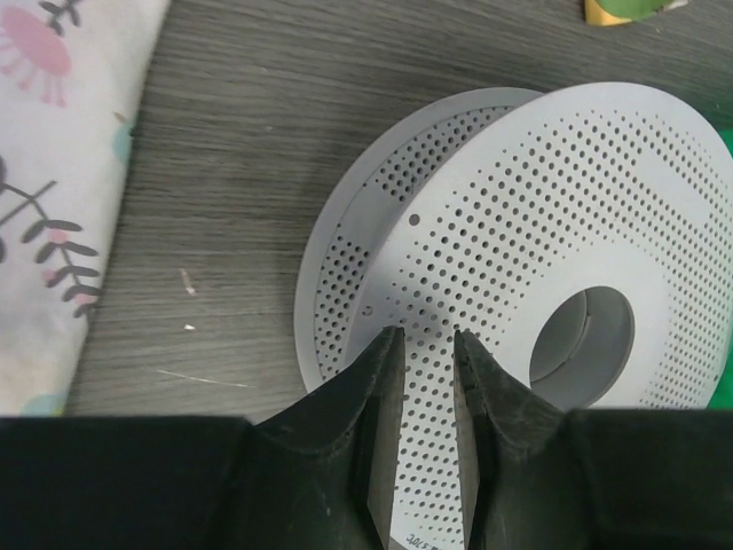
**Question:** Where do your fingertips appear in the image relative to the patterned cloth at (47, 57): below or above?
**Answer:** Below

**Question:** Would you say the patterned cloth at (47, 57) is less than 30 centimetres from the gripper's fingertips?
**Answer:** Yes

